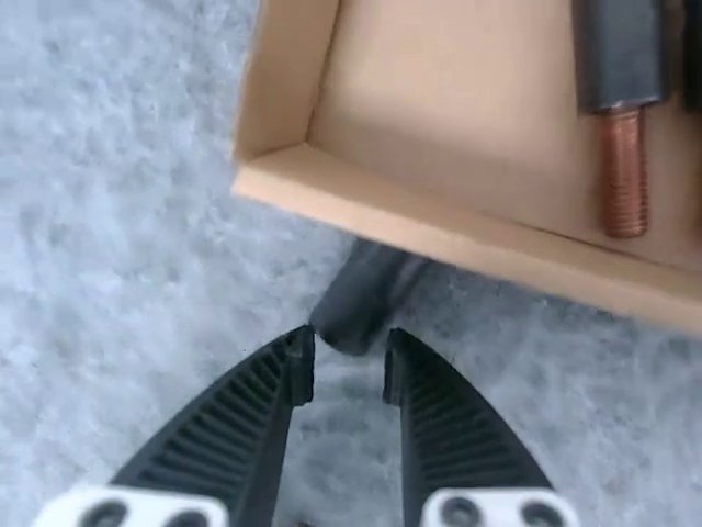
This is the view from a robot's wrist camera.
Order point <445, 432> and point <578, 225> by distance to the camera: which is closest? Measured from the camera, the closer of point <445, 432> and point <578, 225> is point <445, 432>.
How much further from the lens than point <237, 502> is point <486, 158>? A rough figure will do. The depth of point <486, 158> exceeds that of point <237, 502> by 7 cm.
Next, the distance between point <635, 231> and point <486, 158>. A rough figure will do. A straight line from point <635, 231> to point <486, 158> would be 5 cm long.
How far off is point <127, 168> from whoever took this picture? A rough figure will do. The camera is separated from point <127, 168> by 17 cm.
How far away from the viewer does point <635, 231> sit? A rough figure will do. In camera coordinates, point <635, 231> has a depth of 14 cm.
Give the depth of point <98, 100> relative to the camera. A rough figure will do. The image puts point <98, 100> at a depth of 17 cm.
